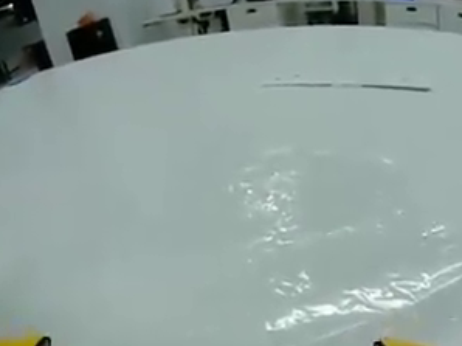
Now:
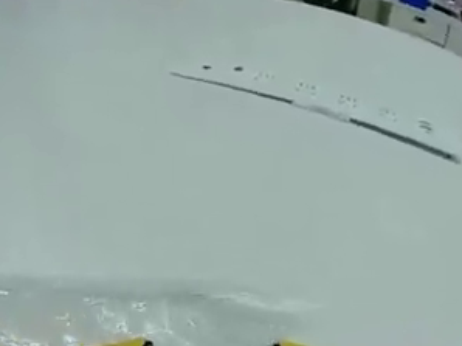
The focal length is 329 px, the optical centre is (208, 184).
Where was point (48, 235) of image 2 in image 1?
[239, 149]
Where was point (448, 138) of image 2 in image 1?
[420, 82]
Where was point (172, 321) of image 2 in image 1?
[308, 157]
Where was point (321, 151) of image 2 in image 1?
[347, 101]
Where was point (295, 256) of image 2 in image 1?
[347, 133]
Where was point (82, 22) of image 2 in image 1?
[165, 71]
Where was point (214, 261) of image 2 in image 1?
[315, 140]
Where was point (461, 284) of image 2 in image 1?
[429, 132]
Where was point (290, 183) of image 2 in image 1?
[336, 114]
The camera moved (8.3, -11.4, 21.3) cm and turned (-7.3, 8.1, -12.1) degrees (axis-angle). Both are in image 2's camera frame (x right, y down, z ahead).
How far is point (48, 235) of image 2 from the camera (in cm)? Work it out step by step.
Match in image 1: (239, 149)
Lens distortion: too large to triangulate
Depth ≈ 16.3 cm
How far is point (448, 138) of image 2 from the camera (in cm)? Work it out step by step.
Match in image 1: (420, 82)
Lens distortion: too large to triangulate
Depth ≈ 27.0 cm
